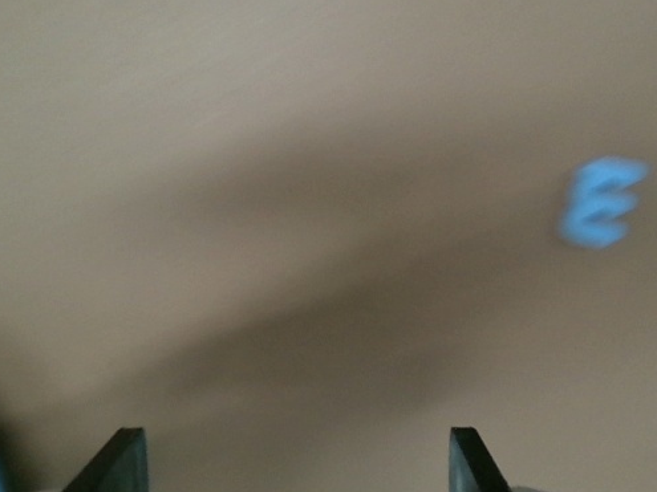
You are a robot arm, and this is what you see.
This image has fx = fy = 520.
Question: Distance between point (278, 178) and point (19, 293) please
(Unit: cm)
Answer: Close to 12.4 centimeters.

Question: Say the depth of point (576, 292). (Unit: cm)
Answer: Depth: 24.7 centimeters.

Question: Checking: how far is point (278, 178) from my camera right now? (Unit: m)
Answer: That's 0.221 meters.

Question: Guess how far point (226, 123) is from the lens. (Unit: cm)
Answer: It's about 21.3 centimeters away.

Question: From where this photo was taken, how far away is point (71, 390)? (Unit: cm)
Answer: Looks like 23.8 centimeters.

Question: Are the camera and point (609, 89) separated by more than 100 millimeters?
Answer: Yes

